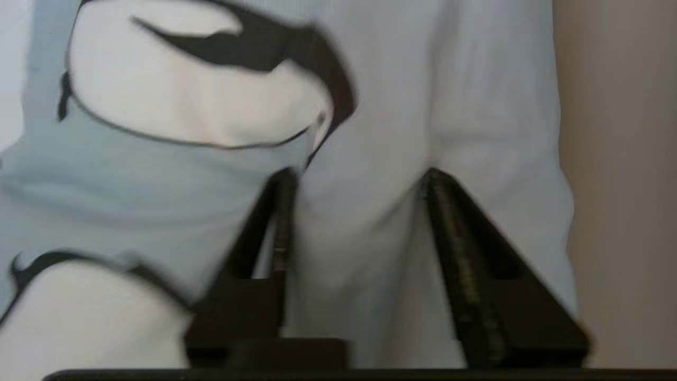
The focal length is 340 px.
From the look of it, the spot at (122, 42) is 5.8 inches from the camera.
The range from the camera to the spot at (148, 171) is 5.6 inches.
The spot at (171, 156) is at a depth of 5.7 inches.
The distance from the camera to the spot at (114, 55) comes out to 5.8 inches.
